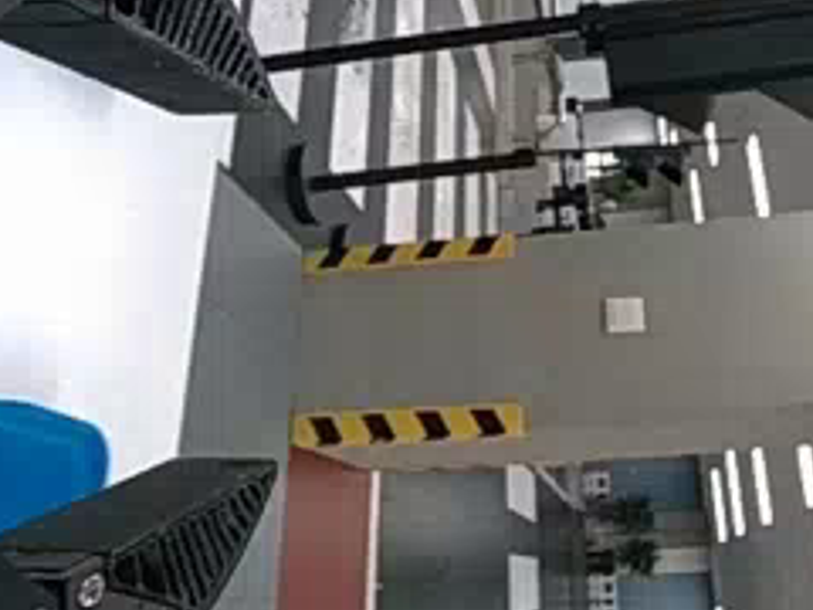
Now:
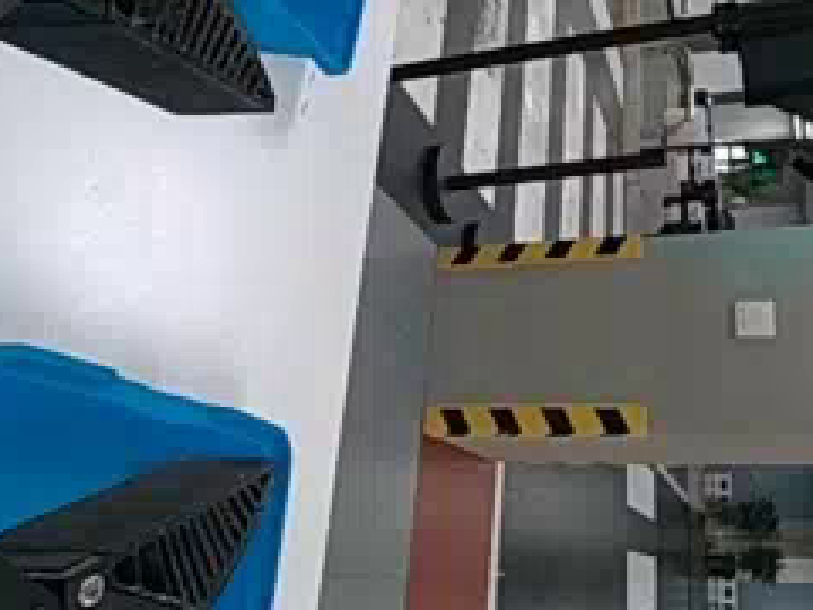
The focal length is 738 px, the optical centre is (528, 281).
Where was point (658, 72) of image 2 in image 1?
[529, 79]
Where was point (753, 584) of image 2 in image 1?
[632, 577]
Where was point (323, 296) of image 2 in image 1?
[155, 285]
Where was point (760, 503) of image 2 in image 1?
[636, 498]
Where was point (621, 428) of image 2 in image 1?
[498, 429]
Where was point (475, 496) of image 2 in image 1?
[350, 508]
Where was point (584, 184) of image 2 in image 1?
[457, 186]
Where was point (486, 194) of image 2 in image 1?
[355, 195]
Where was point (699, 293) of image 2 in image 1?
[571, 290]
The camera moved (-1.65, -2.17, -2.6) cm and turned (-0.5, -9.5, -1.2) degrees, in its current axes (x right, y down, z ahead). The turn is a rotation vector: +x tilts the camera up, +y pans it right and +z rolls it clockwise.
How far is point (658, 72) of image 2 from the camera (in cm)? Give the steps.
In image 1: (529, 79)
Lens distortion: small
Without the rotation = (529, 79) rotated by (0.5, 9.5, 1.2) degrees = (657, 70)
Shift in y = 70 − 72 = -2 px, too small to triangulate
Depth by eye ≈ 777.0 cm
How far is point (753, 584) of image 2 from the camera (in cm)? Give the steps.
In image 1: (632, 577)
Lens distortion: small
Without the rotation = (632, 577) rotated by (0.5, 9.5, 1.2) degrees = (754, 584)
Shift in x = 754 − 753 = 1 px, too small to triangulate
Depth by eye ≈ 986.6 cm
